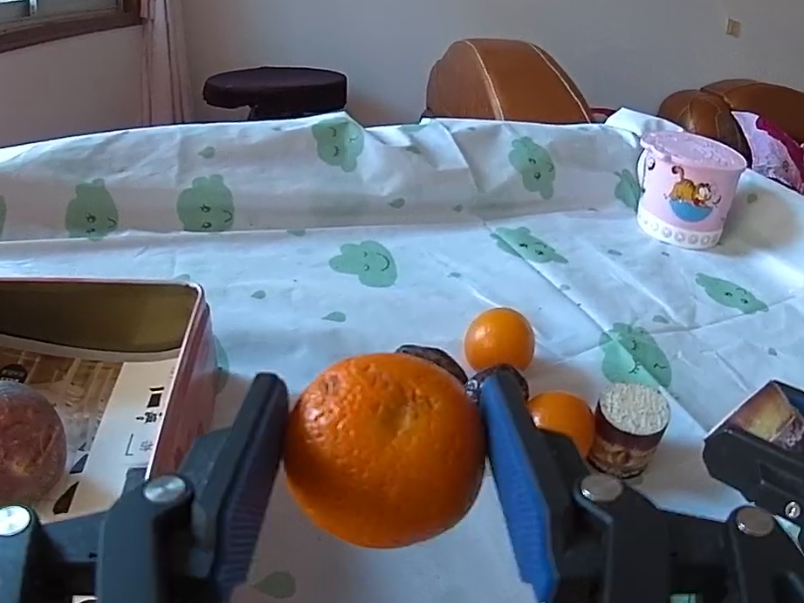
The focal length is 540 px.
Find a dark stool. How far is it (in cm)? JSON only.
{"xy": [274, 93], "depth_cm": 197.4}
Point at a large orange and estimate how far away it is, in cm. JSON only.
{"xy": [386, 440], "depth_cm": 10.1}
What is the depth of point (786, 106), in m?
2.141
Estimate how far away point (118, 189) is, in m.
0.373
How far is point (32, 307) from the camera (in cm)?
23.3
